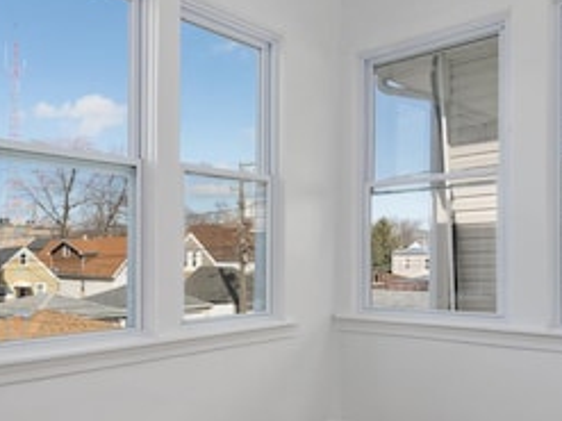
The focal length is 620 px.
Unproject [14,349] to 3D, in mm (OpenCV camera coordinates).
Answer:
(-1014, 530, 2159)

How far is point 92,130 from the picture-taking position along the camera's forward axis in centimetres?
257

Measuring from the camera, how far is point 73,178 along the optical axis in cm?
249

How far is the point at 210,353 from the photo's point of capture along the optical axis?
3.03 m

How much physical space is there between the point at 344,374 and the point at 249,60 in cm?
201

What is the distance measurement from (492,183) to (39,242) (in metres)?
2.50

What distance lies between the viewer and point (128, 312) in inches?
106

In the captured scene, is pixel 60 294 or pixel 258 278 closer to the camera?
pixel 60 294

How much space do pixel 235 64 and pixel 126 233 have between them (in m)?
1.24

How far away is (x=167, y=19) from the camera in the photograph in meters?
2.87

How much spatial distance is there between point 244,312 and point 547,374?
151 centimetres

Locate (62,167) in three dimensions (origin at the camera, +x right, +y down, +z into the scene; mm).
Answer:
(-909, -183, 2435)

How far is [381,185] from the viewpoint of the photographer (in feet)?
13.4

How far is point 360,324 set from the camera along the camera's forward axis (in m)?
3.99

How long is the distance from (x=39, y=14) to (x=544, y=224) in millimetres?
2624

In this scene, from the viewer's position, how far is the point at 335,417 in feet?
13.2

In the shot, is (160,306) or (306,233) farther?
(306,233)

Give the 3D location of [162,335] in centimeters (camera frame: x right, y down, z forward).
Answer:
(-55, 57, 274)

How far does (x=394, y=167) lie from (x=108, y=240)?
2023 mm

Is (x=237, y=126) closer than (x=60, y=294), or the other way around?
(x=60, y=294)

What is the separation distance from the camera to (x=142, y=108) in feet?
9.20
